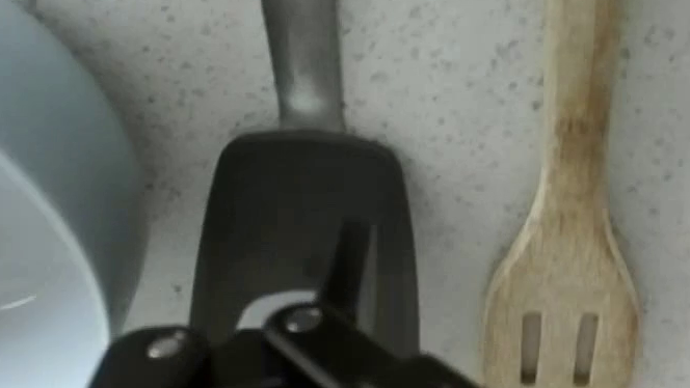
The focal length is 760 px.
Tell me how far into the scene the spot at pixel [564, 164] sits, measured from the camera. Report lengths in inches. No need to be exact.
About 9 inches.
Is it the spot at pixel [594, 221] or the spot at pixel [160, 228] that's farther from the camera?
The farther one is the spot at pixel [160, 228].
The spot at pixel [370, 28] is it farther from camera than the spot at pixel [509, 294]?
no
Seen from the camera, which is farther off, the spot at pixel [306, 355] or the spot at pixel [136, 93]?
My answer is the spot at pixel [136, 93].
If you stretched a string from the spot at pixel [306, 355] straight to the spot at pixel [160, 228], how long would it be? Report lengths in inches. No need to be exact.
That's roughly 8 inches.
